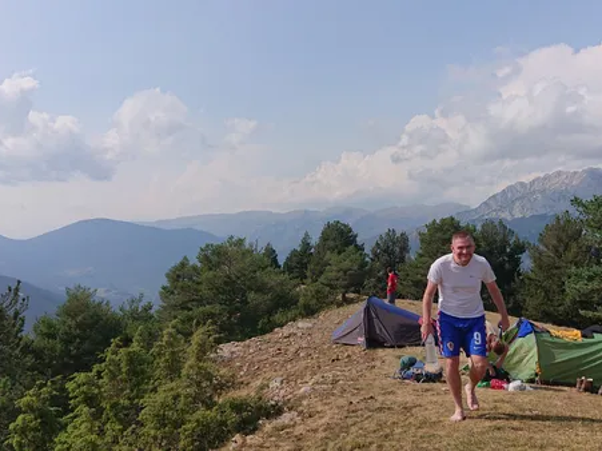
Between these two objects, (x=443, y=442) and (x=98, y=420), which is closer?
(x=443, y=442)

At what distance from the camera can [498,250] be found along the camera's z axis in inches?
1815

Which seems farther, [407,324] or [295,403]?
[407,324]

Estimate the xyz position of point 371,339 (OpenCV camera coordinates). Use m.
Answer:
(2.49, 4.00, 16.36)

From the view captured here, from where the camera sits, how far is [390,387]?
9904 mm

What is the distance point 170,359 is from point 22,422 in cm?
300

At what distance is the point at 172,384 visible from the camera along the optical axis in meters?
9.49

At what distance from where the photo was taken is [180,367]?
11124mm

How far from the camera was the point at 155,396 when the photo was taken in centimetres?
915

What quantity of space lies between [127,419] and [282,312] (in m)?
23.1

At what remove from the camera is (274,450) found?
740 centimetres

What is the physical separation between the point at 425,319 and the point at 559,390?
5.95 m

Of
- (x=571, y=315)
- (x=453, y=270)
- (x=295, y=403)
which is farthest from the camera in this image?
(x=571, y=315)

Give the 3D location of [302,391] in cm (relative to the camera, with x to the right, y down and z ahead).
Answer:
(4, 370, 1048)

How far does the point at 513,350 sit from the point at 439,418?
522cm

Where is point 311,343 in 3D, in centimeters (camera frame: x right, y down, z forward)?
(44, 466, 1856)

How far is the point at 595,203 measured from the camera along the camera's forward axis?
17.4m

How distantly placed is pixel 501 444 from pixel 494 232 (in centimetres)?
4447

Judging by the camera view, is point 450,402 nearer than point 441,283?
No

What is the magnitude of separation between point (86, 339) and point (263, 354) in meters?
17.8

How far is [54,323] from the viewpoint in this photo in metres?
30.9

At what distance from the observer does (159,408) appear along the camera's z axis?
28.7 feet

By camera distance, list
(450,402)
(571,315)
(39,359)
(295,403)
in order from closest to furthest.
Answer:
(450,402), (295,403), (39,359), (571,315)
